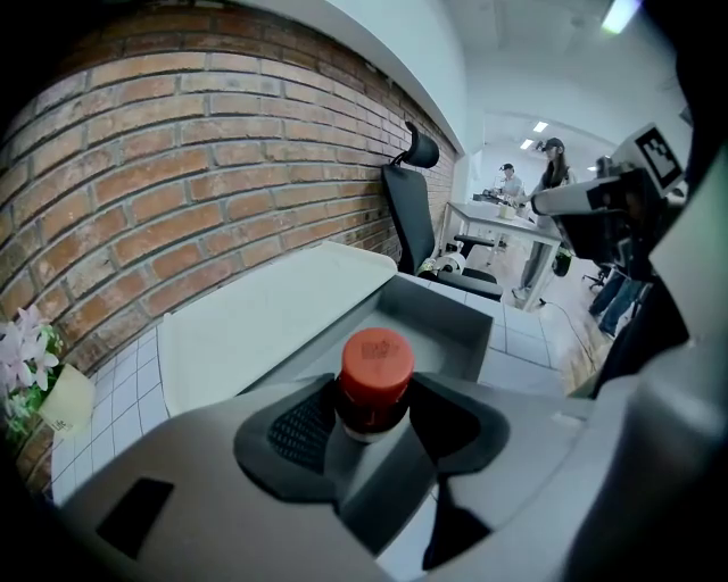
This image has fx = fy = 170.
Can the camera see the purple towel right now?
no
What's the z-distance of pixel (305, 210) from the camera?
45.9 cm
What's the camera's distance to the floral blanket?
not in the image
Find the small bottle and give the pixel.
(375, 385)
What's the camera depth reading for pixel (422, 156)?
59.5 cm
